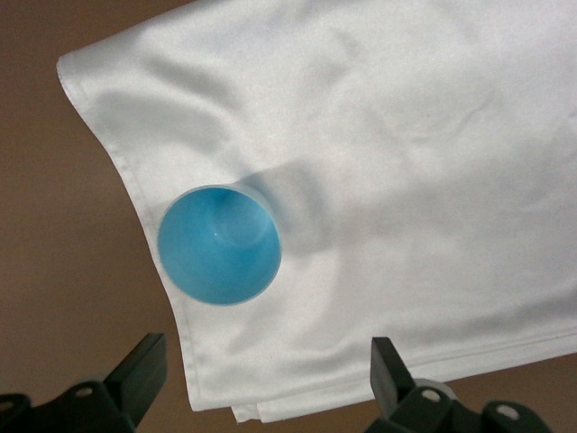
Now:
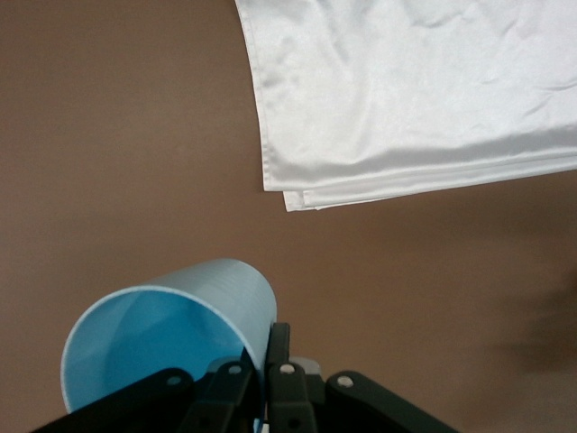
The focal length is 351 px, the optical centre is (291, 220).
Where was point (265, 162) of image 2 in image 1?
[189, 368]
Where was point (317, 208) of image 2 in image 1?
[285, 418]
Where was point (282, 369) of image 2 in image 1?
on the gripper
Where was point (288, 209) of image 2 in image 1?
[241, 421]
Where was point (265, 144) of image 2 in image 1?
[186, 337]
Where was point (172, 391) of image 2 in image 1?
on the gripper
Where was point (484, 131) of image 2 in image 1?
[532, 285]
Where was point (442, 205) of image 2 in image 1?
[477, 393]
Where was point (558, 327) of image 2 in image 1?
out of view
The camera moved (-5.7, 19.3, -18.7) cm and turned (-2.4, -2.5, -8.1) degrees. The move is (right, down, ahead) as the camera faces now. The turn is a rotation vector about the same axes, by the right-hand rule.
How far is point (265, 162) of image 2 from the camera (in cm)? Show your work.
Same point in image 1: (189, 368)
Lens distortion: small
Without the rotation = (189, 368) rotated by (2.4, 2.5, 8.1) degrees = (189, 335)
Shift in y = 335 - 162 = 173 px
Pixels from centre = 335 - 220 = 115 px
Depth = (focal length * move down - pixels from centre * move ahead) / shift = (351 * 19.3 - 115 * (-18.7)) / 173 = (6774.3 - (-2150.5)) / 173 = 8924.8 / 173 = 51.6 cm
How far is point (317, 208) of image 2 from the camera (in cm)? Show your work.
Same point in image 1: (285, 418)
Lens distortion: small
Without the rotation = (285, 418) rotated by (2.4, 2.5, 8.1) degrees = (274, 397)
Shift in y = 397 - 208 = 189 px
Pixels from centre = 397 - 220 = 177 px
Depth = (focal length * move down - pixels from centre * move ahead) / shift = (351 * 19.3 - 177 * (-18.7)) / 189 = (6774.3 - (-3309.9)) / 189 = 10084.2 / 189 = 53.4 cm
